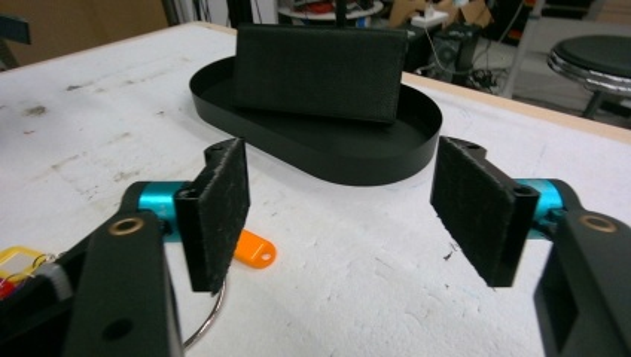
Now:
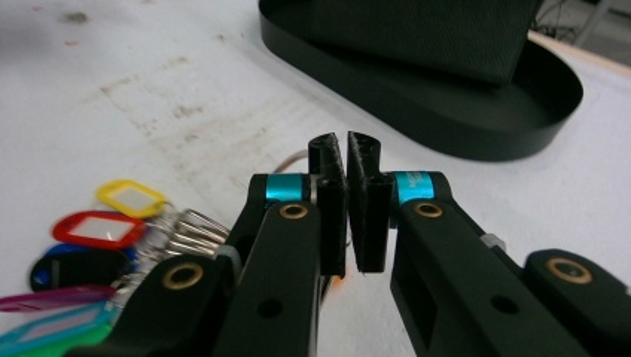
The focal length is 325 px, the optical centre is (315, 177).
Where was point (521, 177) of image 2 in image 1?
[401, 194]
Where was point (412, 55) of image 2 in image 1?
[317, 109]
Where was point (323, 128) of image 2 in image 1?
hidden
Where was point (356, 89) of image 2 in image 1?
[266, 141]
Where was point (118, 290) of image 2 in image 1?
hidden
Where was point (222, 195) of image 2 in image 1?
hidden
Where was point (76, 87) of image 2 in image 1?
[30, 167]
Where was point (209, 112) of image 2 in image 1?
[144, 174]
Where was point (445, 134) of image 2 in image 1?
[334, 167]
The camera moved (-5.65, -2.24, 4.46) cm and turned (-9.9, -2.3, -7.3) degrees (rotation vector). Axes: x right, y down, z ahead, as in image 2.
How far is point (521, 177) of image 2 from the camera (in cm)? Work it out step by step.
In image 1: (401, 194)
Lens distortion: small
Corrected for the turn = (401, 194) rotated by (9.9, 2.3, 7.3) degrees = (416, 150)
Shift in x = 416 − 521 = -105 px
Pixels from centre = 416 − 315 = 101 px
Depth = (focal length × move right − pixels from centre × move ahead) ÷ shift = (325 × (-5.65) − 101 × 4.46) ÷ (-105) = (-1836.25 − 450.46) ÷ (-105) = -2286.71 ÷ (-105) = 21.8 cm
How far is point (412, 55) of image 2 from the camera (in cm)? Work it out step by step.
In image 1: (317, 109)
Lens distortion: small
Corrected for the turn = (317, 109) rotated by (9.9, 2.3, 7.3) degrees = (343, 49)
Shift in x = 343 − 412 = -69 px
Pixels from centre = 343 − 315 = 28 px
Depth = (focal length × move right − pixels from centre × move ahead) ÷ shift = (325 × (-5.65) − 28 × 4.46) ÷ (-69) = (-1836.25 − 124.88) ÷ (-69) = -1961.13 ÷ (-69) = 28.4 cm
